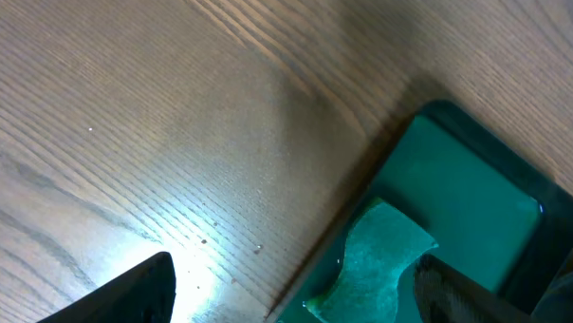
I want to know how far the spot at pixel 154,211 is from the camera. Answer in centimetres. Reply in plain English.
The spot at pixel 154,211 appears at a camera distance of 27.0 cm.
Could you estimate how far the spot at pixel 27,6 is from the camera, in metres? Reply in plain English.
The range from the camera to the spot at pixel 27,6 is 0.262 m.
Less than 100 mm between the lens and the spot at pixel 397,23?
No.
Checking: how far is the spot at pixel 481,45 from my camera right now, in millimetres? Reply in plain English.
The range from the camera to the spot at pixel 481,45 is 300 mm.
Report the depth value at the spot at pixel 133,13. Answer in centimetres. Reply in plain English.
From where the picture was taken, the spot at pixel 133,13 is about 27.0 cm away.
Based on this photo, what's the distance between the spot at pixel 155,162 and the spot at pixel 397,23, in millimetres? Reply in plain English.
A string stretched from the spot at pixel 155,162 to the spot at pixel 397,23 would measure 259 mm.
